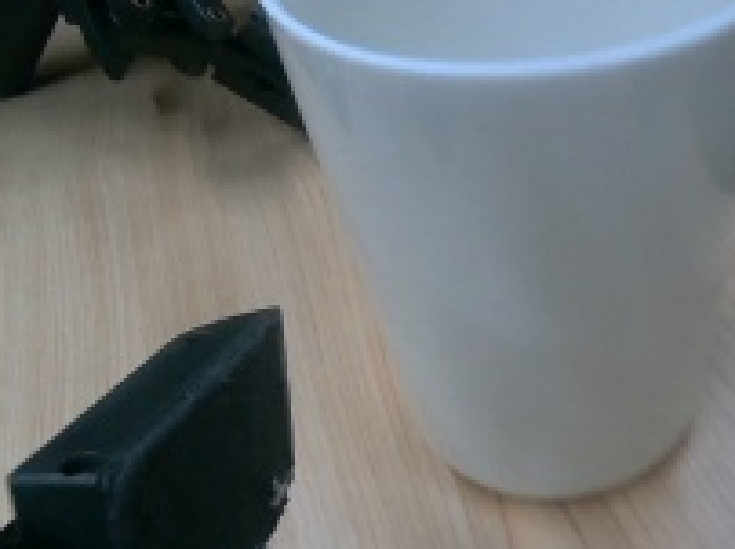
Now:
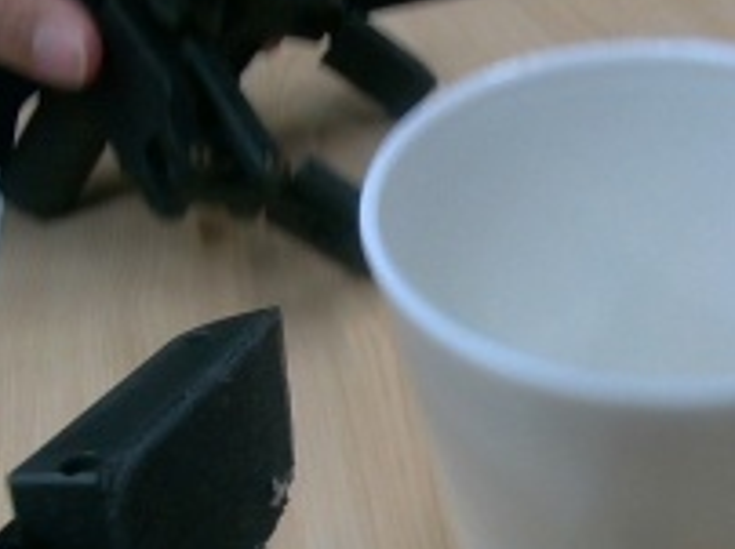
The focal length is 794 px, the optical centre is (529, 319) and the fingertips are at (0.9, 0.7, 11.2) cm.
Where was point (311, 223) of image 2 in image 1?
[257, 80]
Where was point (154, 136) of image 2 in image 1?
out of view
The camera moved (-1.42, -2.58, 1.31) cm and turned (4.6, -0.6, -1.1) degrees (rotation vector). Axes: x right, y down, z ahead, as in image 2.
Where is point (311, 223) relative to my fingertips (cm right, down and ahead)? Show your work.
In image 1: (257, 80)
Lens distortion: small
With the camera's turn undone = (257, 80) rotated by (-4.6, 0.6, 1.1) degrees = (276, 144)
Parallax in y = 144 - 223 = -79 px
Pixels from centre = 144 - 319 = -175 px
Depth = (focal length · move down - pixels from centre · move ahead) / parallax = (794 · (-2.58) - (-175) · 1.31) / (-79) = (-2048.52 - (-229.25)) / (-79) = -1819.27 / (-79) = 23.0 cm
Right of the camera = (x - centre x) · depth / focal length = (311 - 529) · 23.0 / 794 = -6.3 cm
Down from the camera = (y - centre y) · depth / focal length = (223 - 319) · 23.0 / 794 = -2.8 cm
From the fingertips = (right, down, depth) - fingertips = (-6.3, -2.8, 23.0) - (0.9, 0.7, 11.2) = (-7.2, -3.5, 11.8) cm
Between the fingers? no
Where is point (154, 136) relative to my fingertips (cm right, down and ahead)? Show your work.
In image 1: out of view, so can't triangulate
Depth by eye ≈ 19.7 cm
Right of the camera = (x - centre x) · depth / focal length = (154 - 529) · 19.7 / 794 = -9.3 cm
Down from the camera = (y - centre y) · depth / focal length = (136 - 319) · 19.7 / 794 = -4.5 cm
From the fingertips = (right, down, depth) - fingertips = (-9.3, -4.5, 19.7) - (0.9, 0.7, 11.2) = (-10.2, -5.2, 8.5) cm
Between the fingers? no
